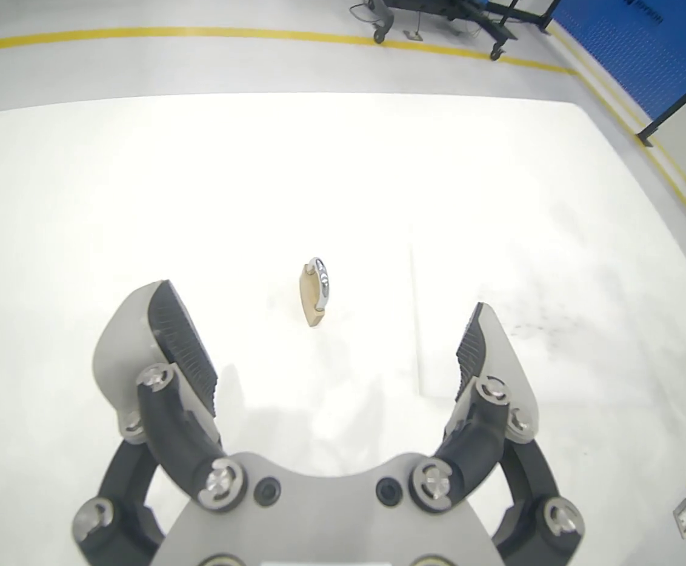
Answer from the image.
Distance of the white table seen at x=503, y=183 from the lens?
That's 0.387 meters.
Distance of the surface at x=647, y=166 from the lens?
That's 2.127 meters.
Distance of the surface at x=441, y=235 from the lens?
That's 0.324 meters.
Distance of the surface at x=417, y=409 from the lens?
That's 0.244 meters.
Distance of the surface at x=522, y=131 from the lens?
That's 0.453 meters.
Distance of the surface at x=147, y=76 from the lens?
That's 1.277 meters.
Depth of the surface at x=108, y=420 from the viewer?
Maybe 0.185 meters.
